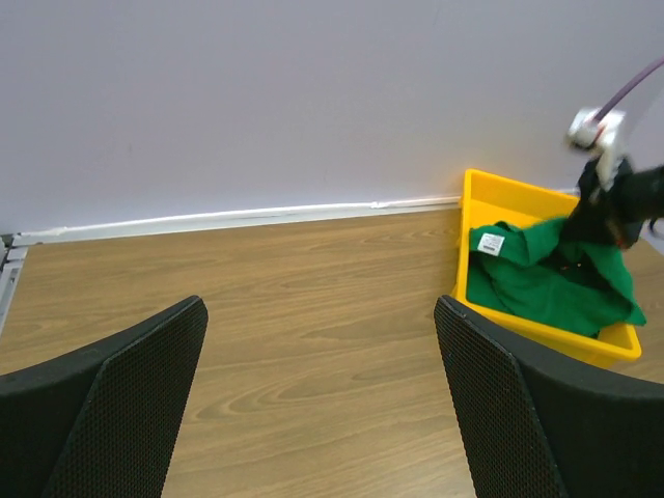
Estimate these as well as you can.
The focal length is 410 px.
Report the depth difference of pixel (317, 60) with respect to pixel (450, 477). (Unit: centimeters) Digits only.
12.8
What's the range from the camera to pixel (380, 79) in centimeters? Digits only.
61.8
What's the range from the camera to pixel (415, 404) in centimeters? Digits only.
49.9
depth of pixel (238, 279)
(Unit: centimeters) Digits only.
60.0
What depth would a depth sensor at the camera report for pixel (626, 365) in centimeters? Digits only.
58.6
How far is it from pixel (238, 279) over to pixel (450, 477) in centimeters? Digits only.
37.6
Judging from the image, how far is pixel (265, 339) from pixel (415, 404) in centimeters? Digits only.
20.7
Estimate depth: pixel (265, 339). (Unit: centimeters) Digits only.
53.4
